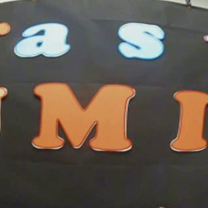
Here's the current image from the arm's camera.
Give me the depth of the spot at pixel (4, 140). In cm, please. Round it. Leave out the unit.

72

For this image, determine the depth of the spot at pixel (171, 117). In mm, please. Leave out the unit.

740

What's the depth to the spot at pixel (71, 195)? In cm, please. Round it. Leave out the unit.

70

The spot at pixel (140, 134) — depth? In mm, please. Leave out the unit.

728

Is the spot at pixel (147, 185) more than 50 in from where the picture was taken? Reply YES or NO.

NO.

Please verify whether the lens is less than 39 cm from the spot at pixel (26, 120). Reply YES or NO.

NO.

